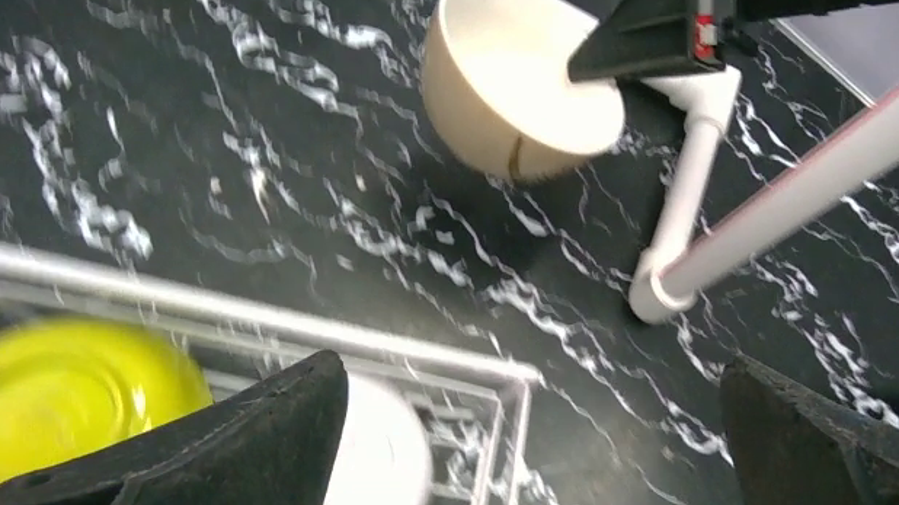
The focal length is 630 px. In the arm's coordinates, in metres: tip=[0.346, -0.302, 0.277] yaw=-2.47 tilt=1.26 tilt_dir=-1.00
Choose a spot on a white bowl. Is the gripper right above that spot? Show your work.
White bowl: at (482, 51)
Where the gripper would land: (429, 450)
Offset right in the image ≈ 0.011 m
Offset up in the image ≈ 0.220 m
Image right, in the arm's axes = (cos(yaw), sin(yaw)) = (cos(-2.47), sin(-2.47)) = (-0.783, -0.622)
Image up, in the arm's axes = (-sin(yaw), cos(yaw)) = (0.622, -0.783)
Move = offset right × image right + offset up × image up = 0.011 × (-0.783, -0.622) + 0.220 × (0.622, -0.783) = (0.128, -0.179) m
New position = tip + move = (0.346, -0.302) + (0.128, -0.179) = (0.474, -0.481) m
Distance to move = √(0.128² + (-0.179)²) = 0.220 m
Lined up (within 0.02 m)? 0.220 ≥ 0.02, so no
